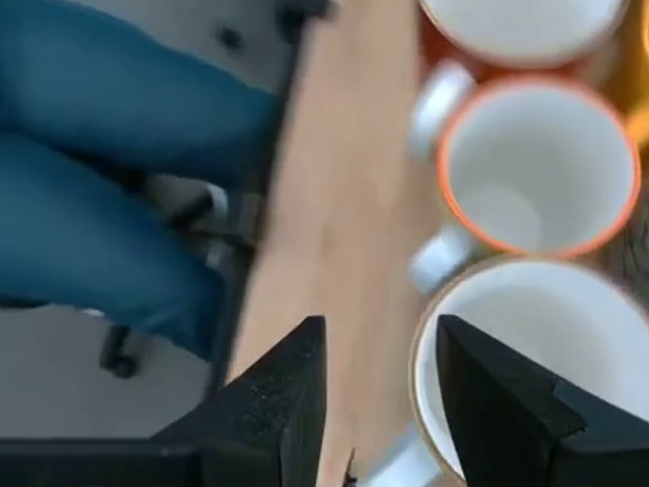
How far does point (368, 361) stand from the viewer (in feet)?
1.415

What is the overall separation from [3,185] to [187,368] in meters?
0.719

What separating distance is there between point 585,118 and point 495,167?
0.141 feet

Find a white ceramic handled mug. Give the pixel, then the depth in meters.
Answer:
(571,330), 0.187 meters

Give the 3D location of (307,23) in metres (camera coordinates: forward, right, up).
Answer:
(0.525, -0.017, 0.232)

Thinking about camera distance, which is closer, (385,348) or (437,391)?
(437,391)

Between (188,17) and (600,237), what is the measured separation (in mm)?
1490

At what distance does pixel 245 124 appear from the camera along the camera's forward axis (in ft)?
1.840

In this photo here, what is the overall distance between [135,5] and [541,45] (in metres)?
1.546

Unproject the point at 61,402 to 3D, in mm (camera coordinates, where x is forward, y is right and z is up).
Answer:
(1168, -614, -372)

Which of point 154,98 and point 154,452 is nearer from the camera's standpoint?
point 154,452

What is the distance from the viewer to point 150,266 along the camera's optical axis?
54.5cm

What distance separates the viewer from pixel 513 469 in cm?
6.9

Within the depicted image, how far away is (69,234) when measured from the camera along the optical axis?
1.726 ft

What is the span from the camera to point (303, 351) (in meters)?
0.086

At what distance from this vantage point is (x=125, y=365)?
116.3 cm

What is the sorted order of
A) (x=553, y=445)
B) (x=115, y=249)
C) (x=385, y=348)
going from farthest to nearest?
(x=115, y=249) → (x=385, y=348) → (x=553, y=445)

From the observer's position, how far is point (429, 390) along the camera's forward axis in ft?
0.596

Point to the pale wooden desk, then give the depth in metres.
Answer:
(315, 200), 0.474 metres
